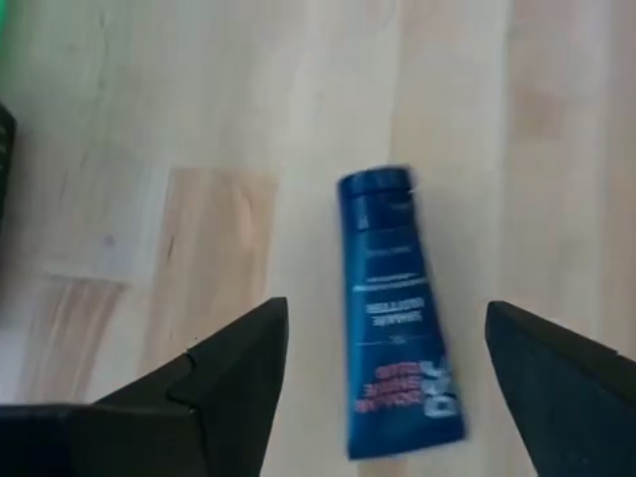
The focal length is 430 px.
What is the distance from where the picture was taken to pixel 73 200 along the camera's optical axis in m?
0.193

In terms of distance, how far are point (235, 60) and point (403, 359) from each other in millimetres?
154

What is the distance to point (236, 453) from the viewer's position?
2.94 inches

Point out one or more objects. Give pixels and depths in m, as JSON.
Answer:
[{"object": "tube", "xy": [395, 312], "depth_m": 0.158}]

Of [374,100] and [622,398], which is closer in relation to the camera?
[622,398]

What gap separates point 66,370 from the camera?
0.181 meters

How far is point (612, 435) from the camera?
0.059m

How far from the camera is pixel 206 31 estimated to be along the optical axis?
205mm

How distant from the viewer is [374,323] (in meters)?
0.159

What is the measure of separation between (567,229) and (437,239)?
0.198 ft

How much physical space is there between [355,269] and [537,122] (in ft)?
0.376

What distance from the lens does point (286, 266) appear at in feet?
0.618

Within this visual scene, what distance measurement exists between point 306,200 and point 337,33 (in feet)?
0.272

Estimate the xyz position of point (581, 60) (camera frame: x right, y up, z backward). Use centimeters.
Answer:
(12.6, 8.6, -19.7)

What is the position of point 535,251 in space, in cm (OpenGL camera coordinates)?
(9.8, -0.6, -18.6)

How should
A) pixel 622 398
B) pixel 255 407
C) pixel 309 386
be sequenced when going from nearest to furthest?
1. pixel 622 398
2. pixel 255 407
3. pixel 309 386

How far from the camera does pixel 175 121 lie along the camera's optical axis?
201 millimetres
